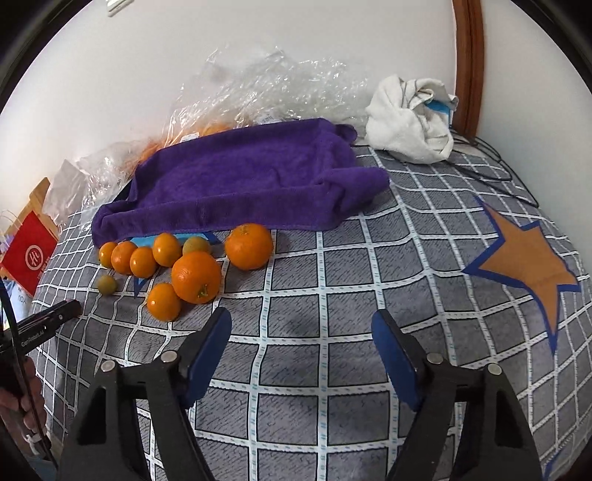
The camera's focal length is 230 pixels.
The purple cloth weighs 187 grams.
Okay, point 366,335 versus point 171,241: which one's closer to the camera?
point 366,335

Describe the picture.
A gripper's two dark fingers are open above a table with a grey and white checked cloth, where oranges and smaller orange fruits sit near a folded purple cloth, clear plastic and a white cloth.

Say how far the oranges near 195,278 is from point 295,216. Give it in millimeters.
102 millimetres

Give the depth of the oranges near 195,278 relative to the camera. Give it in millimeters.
154 millimetres

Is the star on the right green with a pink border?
No, the star is orange-brown with a blue border.

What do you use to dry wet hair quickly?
A hair dryer

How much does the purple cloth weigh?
187 grams

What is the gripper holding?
Nothing, it's empty

